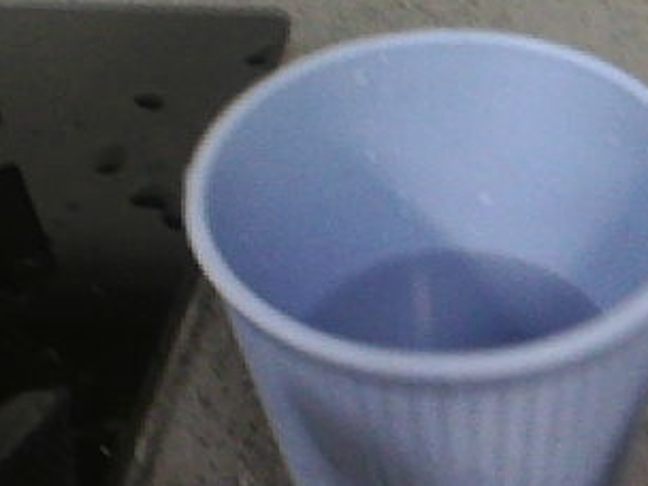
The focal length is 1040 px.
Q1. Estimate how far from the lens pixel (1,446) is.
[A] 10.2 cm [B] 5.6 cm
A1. A

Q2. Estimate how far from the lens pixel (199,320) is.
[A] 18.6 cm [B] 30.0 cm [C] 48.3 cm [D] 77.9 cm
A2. B

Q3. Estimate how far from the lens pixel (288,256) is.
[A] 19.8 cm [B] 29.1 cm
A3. A

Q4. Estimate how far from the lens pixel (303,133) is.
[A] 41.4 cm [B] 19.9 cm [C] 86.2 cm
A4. B

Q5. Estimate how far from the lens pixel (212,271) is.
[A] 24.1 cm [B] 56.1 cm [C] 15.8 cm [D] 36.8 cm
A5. C

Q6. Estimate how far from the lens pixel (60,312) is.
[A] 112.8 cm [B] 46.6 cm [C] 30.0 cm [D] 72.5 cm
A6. C

